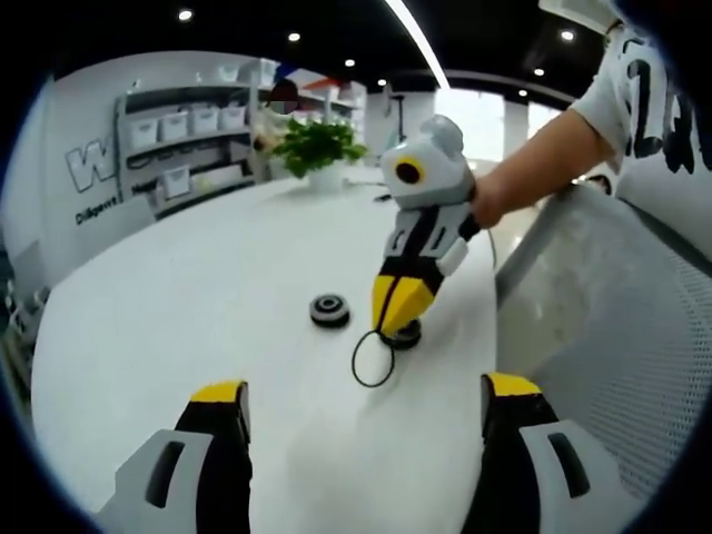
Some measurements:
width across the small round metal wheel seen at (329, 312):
1.6 in
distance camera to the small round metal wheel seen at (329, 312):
9.5 in
